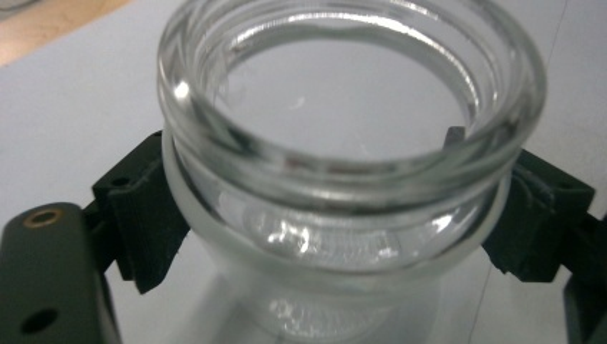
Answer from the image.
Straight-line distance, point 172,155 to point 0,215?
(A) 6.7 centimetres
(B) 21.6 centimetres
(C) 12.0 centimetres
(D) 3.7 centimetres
C
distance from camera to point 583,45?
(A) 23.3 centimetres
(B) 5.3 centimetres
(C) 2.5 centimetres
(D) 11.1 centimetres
A
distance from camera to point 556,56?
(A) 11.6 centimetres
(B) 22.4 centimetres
B
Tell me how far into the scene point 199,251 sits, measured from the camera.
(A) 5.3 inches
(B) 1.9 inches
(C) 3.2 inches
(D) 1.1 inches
A
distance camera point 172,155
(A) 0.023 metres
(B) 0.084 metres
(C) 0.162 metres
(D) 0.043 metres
B
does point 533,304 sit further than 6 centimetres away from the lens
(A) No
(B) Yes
B
